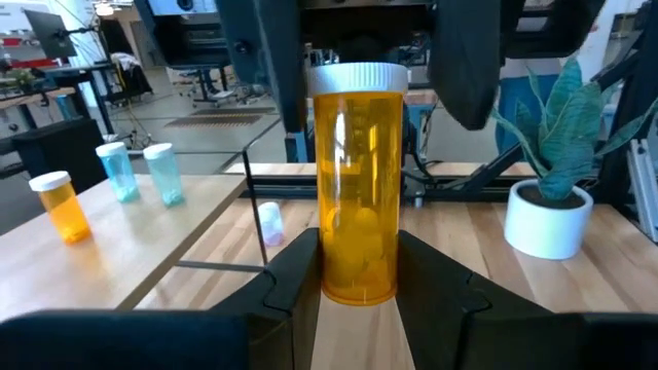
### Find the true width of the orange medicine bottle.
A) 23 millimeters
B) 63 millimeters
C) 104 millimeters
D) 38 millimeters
A)

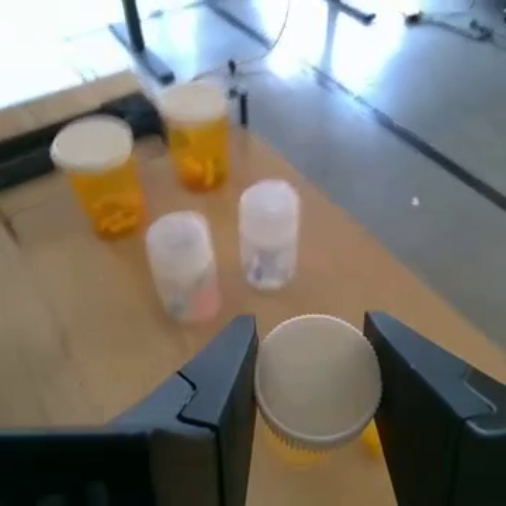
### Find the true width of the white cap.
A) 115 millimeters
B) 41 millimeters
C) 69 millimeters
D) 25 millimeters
D)

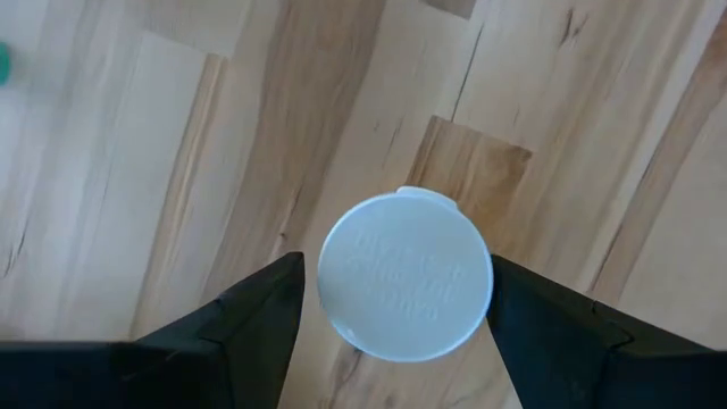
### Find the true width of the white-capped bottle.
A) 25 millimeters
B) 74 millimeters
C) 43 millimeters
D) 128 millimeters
C)

